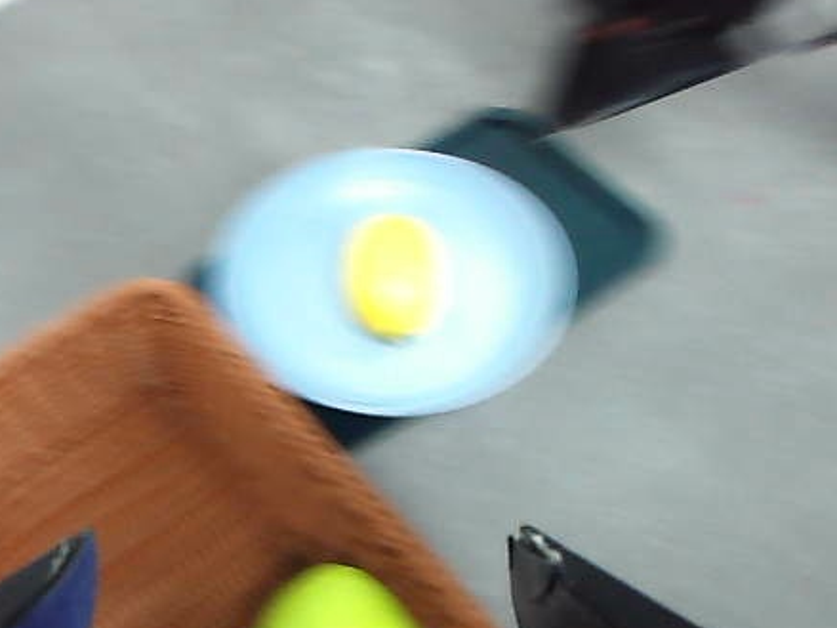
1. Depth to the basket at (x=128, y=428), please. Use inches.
Approximately 19.4 inches.
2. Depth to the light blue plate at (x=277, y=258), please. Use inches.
Approximately 21.7 inches.
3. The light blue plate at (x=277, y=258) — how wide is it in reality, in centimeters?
My estimate is 23.0 centimeters.
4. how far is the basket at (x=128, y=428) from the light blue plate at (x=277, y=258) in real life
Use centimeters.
About 14.7 centimeters, straight-line.
